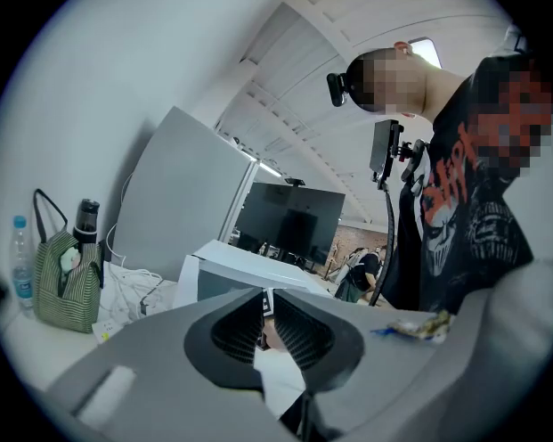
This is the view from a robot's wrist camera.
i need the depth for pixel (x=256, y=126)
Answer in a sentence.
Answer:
The camera sees pixel (x=256, y=126) at a depth of 246.1 cm.
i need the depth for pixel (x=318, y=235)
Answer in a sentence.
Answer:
The camera sees pixel (x=318, y=235) at a depth of 126.7 cm.
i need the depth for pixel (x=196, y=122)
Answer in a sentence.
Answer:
The camera sees pixel (x=196, y=122) at a depth of 51.2 cm.
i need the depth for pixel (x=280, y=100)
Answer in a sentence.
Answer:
The camera sees pixel (x=280, y=100) at a depth of 164.0 cm.
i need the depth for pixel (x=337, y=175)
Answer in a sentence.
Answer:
The camera sees pixel (x=337, y=175) at a depth of 305.5 cm.
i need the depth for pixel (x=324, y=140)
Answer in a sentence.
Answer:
The camera sees pixel (x=324, y=140) at a depth of 216.3 cm.
